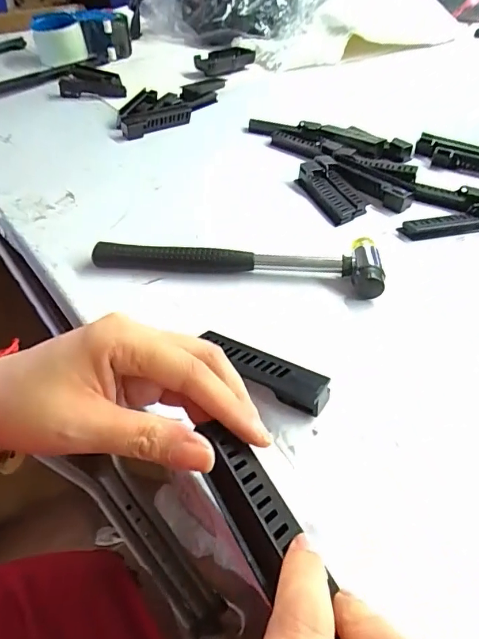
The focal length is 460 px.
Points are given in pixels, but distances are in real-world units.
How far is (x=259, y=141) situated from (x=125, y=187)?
20.8 centimetres

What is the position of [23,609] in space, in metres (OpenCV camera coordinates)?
(-0.184, 0.247, 0.393)

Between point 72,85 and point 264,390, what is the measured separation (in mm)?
628

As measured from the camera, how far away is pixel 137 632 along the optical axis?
38.0cm

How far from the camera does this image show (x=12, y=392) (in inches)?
8.05

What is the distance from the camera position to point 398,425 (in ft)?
0.935

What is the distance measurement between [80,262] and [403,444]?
0.950 feet

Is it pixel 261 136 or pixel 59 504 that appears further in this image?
pixel 59 504

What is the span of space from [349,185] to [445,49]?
63.4 centimetres

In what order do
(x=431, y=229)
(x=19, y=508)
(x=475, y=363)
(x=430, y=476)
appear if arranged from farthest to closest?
(x=19, y=508) > (x=431, y=229) > (x=475, y=363) > (x=430, y=476)

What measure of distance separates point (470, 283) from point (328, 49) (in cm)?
58.4

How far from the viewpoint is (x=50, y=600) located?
1.322ft

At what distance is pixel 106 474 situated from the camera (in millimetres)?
657

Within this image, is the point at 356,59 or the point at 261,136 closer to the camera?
the point at 261,136

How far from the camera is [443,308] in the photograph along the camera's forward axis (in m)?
0.368

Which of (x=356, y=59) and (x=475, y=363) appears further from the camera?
(x=356, y=59)

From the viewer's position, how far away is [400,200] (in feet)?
1.493

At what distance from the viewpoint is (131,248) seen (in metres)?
0.384

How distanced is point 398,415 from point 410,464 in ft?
0.103

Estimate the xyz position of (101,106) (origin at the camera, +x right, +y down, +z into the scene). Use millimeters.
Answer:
(-190, -293, 633)

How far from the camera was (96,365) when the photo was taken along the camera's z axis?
0.666ft

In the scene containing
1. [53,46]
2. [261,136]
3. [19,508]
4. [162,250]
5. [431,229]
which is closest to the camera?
[162,250]

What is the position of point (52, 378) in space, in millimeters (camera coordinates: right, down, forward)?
(-81, 26, 201)
